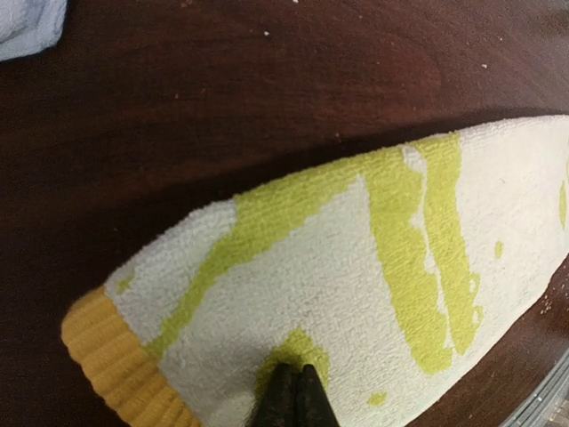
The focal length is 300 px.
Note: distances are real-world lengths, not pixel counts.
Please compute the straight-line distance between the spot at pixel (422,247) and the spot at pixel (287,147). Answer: 0.065 metres
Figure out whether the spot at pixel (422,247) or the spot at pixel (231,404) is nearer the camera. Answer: The spot at pixel (231,404)
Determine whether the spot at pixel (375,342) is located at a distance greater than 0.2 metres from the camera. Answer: No
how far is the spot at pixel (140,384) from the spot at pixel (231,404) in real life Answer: 0.030 metres
